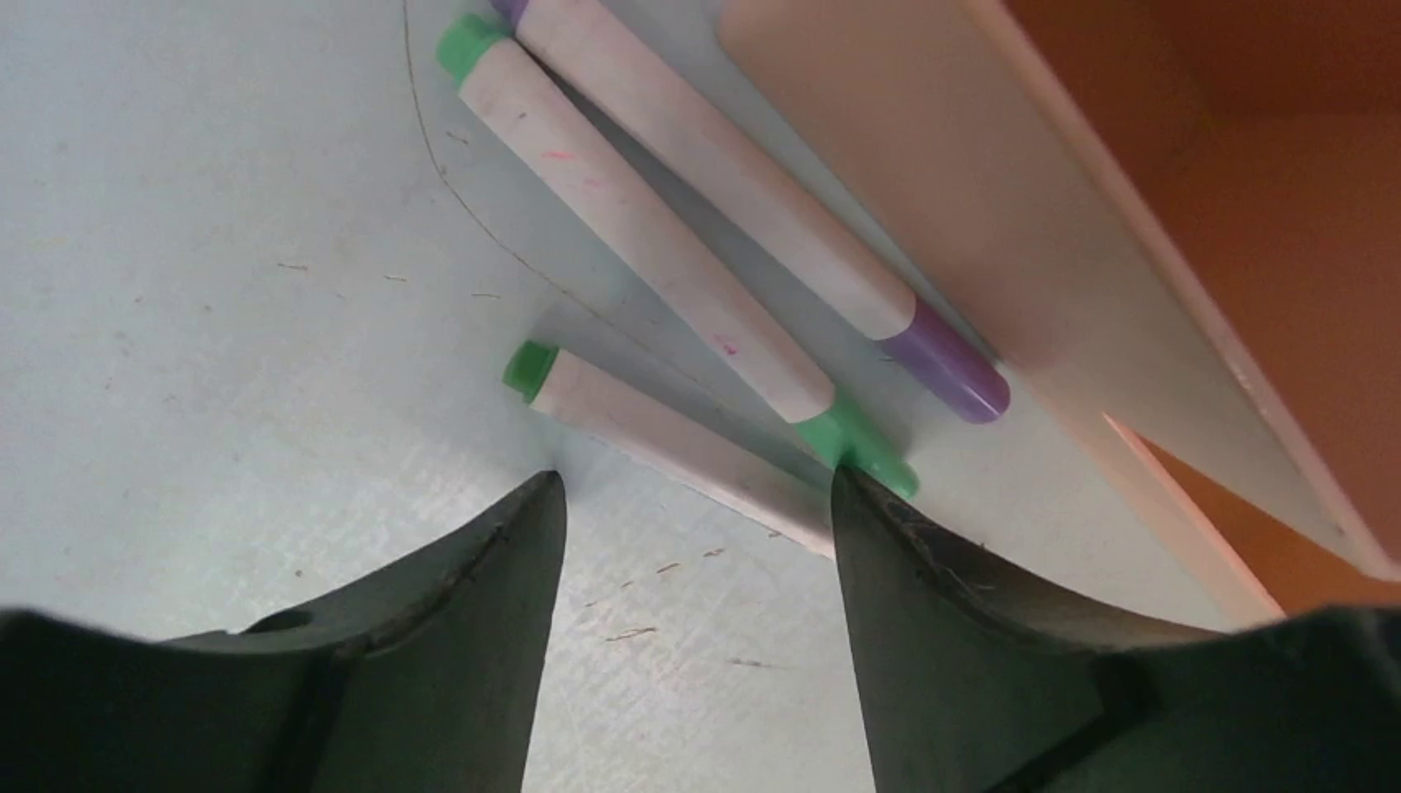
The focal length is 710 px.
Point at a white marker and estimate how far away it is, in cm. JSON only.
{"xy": [567, 389], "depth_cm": 13.3}
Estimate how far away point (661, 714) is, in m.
0.178
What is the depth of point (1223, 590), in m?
0.158
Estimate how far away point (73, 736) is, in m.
0.037
